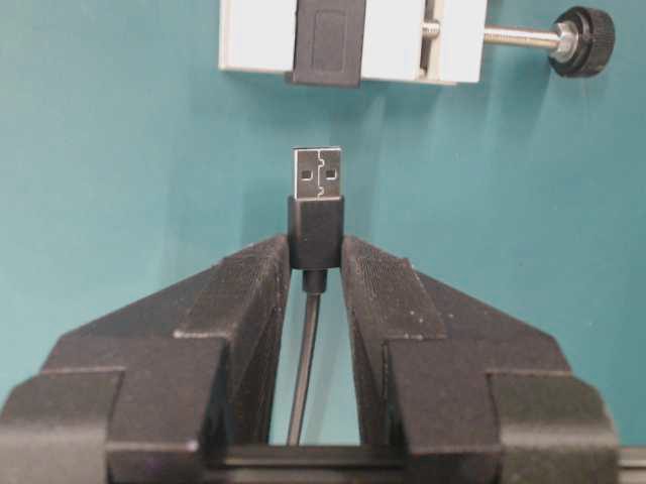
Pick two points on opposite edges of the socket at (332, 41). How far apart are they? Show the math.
Actual size ~ 2.2 cm
Edges: (295, 39), (362, 44)
Size in pixels = sqrt((362 - 295)**2 + (44 - 39)**2) = 67 px
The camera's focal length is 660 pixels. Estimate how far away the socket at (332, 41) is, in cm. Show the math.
Depth = focal length * actual size / size in pixels = 660 * 2.2 / 67 = 21.7 cm
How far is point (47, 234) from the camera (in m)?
0.224
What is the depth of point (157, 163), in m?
0.226
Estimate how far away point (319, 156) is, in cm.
16.8
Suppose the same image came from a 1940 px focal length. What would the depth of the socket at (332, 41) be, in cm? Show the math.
Depth = focal length * actual size / size in pixels = 1940 * 2.2 / 67 = 63.7 cm
